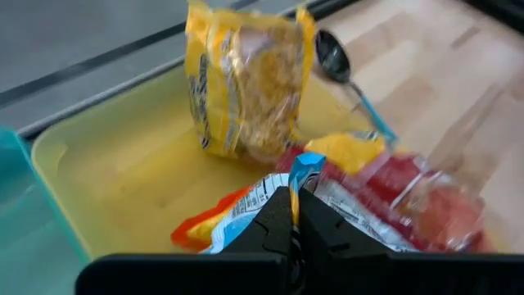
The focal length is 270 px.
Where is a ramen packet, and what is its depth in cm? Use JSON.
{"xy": [248, 65], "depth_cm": 18.1}
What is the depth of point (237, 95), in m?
0.188
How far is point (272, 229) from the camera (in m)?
0.069
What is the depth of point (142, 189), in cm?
21.8
